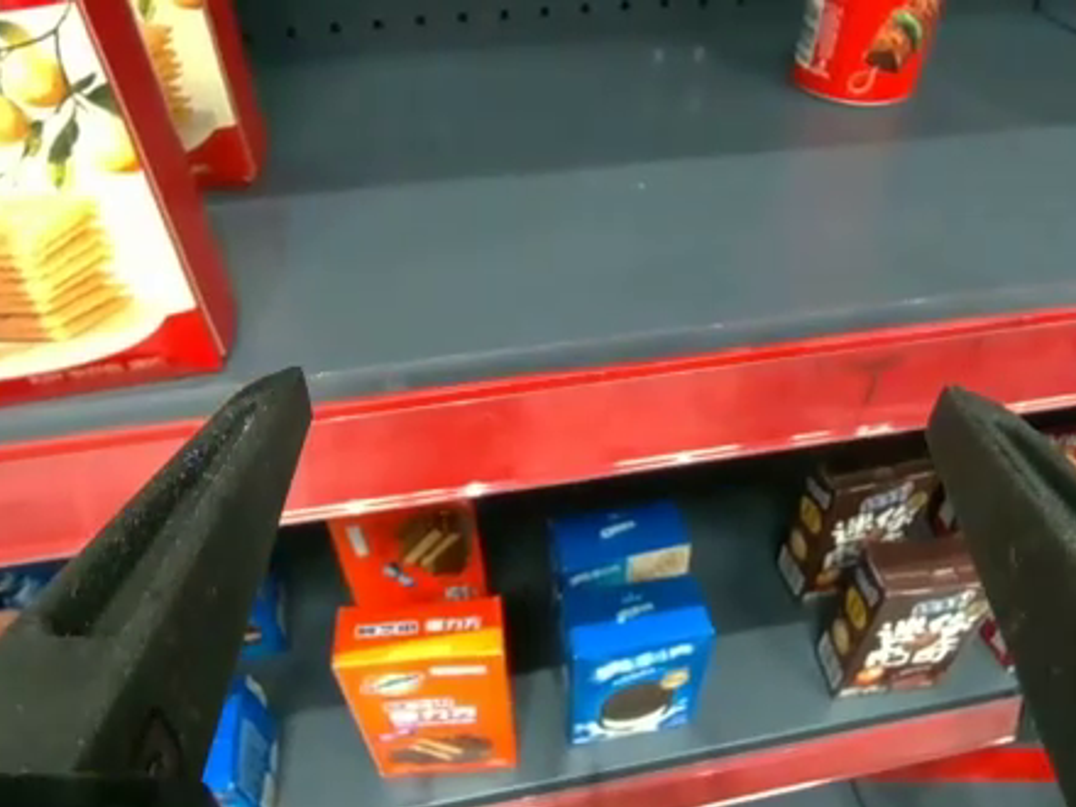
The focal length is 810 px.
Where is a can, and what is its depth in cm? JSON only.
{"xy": [866, 37], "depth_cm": 38.5}
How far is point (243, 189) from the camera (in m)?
0.35
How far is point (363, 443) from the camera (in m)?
0.26
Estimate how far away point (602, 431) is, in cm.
27.5
